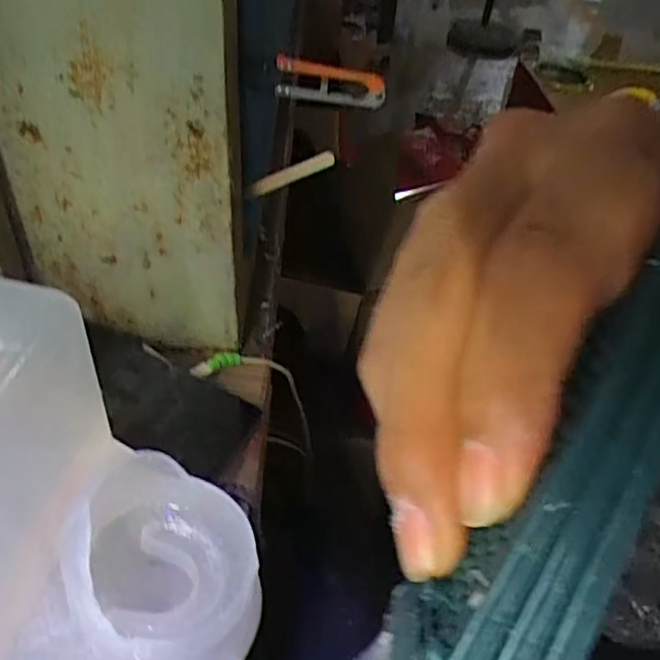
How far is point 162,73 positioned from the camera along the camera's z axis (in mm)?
342

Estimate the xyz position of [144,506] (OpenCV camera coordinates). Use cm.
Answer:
(-9.7, 9.3, 33.9)

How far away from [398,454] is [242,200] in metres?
0.356

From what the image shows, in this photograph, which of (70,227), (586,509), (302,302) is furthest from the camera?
(302,302)

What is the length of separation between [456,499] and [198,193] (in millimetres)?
318

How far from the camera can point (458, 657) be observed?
9.9 centimetres

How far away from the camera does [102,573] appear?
321 mm

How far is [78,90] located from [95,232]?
0.094 m

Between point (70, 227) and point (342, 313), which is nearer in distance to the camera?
point (70, 227)

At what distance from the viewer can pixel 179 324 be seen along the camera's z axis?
0.467m

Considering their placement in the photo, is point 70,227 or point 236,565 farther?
point 70,227

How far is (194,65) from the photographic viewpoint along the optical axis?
0.337m

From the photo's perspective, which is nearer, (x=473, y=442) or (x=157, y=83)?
(x=473, y=442)

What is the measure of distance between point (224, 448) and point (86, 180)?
7.25 inches

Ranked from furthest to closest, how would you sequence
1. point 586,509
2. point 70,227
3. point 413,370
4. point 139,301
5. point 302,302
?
point 302,302 → point 139,301 → point 70,227 → point 413,370 → point 586,509

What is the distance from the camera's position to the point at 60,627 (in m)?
0.290

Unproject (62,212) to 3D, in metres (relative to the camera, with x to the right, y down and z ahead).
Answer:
(-0.166, -0.073, 0.402)

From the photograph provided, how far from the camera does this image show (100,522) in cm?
33.2

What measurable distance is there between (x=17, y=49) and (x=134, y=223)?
0.374 feet

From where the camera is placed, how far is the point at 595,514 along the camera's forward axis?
0.103m

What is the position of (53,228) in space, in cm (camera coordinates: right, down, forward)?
(-17.6, -6.4, 41.0)

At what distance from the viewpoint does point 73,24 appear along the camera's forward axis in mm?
323

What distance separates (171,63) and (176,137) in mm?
42
